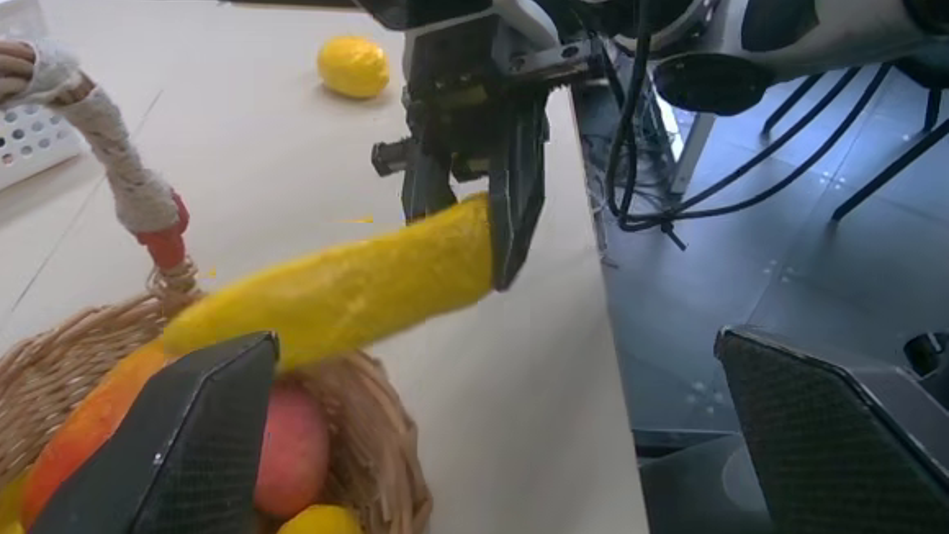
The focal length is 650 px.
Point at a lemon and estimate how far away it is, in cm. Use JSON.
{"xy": [350, 63], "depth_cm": 57.6}
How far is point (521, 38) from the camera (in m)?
0.24
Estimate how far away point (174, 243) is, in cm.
23.3
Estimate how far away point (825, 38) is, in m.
0.32
